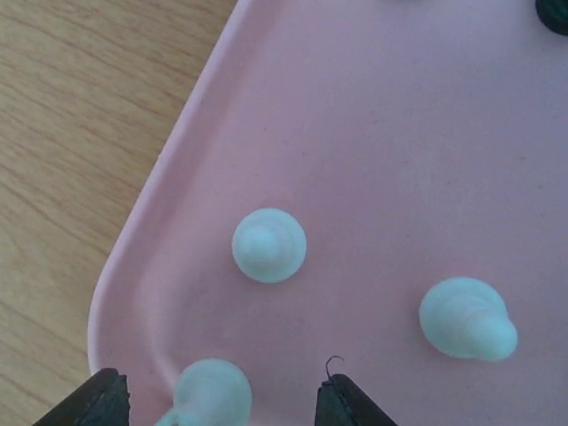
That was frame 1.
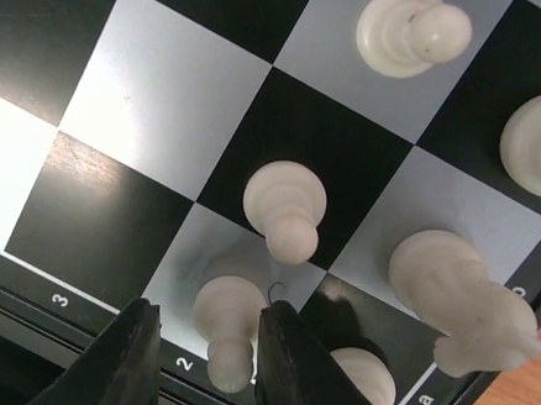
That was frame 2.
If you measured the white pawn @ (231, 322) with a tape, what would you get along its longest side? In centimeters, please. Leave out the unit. 2.2
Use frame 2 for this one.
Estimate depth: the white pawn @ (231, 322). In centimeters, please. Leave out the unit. 9.4
